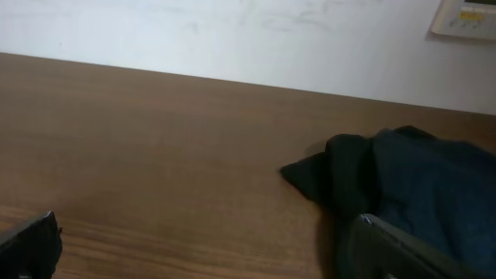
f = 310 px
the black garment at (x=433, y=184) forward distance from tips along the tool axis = 17.6 centimeters
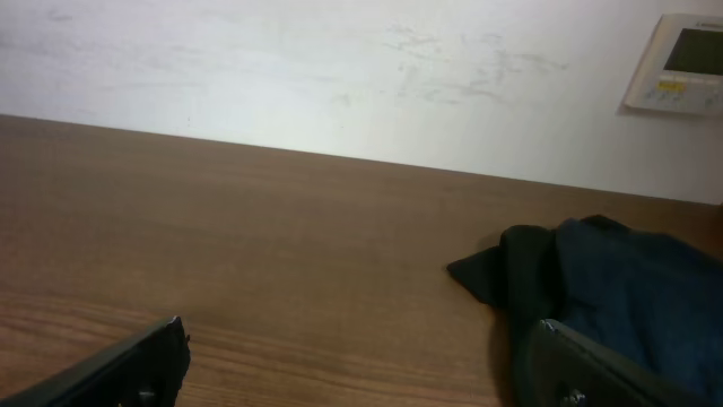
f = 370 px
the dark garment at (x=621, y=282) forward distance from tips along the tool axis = 17.9 centimeters
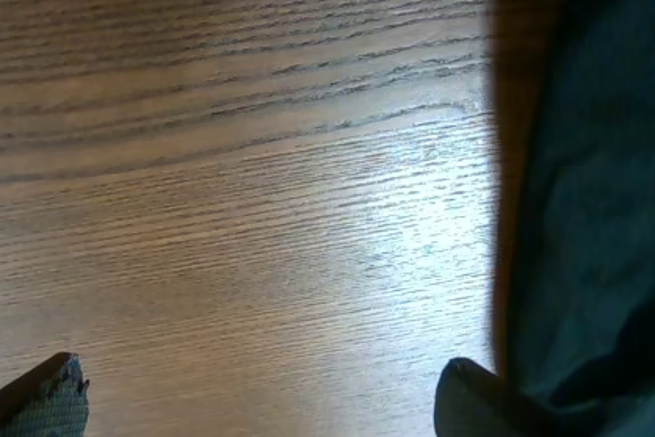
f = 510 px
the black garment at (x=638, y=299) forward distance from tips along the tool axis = 6.8 centimeters
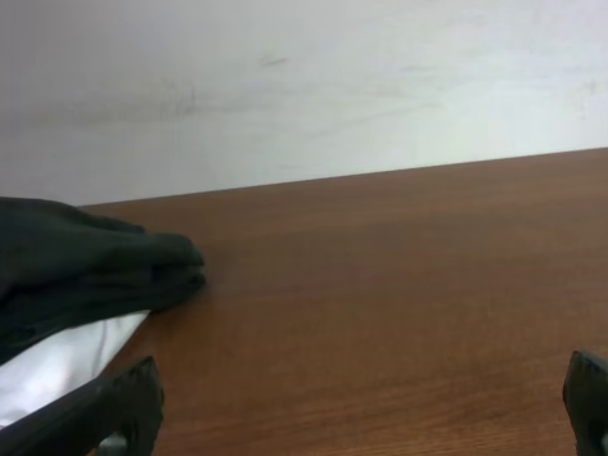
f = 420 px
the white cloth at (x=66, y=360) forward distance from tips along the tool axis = 14.4 centimeters
